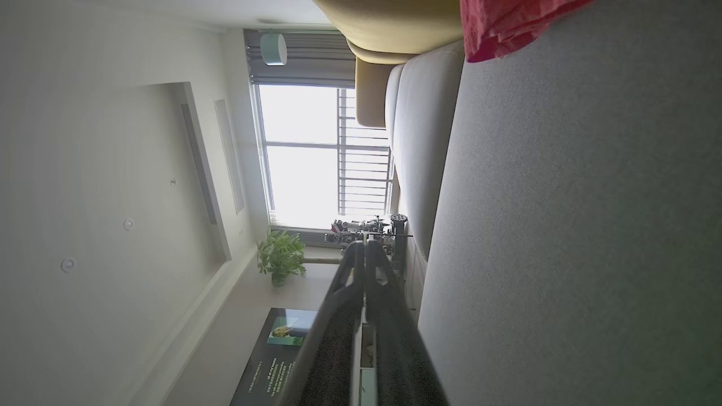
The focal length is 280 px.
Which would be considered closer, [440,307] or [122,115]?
[440,307]

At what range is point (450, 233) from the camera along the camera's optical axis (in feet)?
1.23

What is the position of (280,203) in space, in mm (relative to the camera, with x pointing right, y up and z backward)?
(-1307, 351, -4437)

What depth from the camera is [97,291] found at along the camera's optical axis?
1.84 metres

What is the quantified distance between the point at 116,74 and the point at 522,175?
108.41 inches

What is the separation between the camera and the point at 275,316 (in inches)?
126.33

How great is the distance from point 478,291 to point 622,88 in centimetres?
20.3

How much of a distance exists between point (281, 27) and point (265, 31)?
22.8cm

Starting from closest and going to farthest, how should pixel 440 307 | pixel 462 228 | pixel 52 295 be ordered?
pixel 462 228, pixel 440 307, pixel 52 295

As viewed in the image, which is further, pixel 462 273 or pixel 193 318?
pixel 193 318

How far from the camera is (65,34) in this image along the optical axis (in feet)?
4.97

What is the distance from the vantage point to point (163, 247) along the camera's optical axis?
8.222 feet

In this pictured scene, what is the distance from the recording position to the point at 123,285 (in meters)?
2.07

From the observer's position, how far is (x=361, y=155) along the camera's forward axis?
4.20 m

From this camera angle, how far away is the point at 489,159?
0.27 metres

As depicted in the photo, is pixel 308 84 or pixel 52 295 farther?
pixel 308 84

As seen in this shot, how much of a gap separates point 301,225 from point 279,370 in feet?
7.81

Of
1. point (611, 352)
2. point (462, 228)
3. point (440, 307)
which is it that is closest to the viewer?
point (611, 352)

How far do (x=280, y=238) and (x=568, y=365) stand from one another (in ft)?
12.72

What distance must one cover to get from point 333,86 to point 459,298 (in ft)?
12.78

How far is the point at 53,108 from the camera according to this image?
1.50 meters

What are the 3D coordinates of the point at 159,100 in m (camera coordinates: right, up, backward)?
(-1.784, 1.109, -2.393)

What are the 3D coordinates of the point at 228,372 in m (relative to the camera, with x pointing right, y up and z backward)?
(-1.279, -1.405, -2.625)
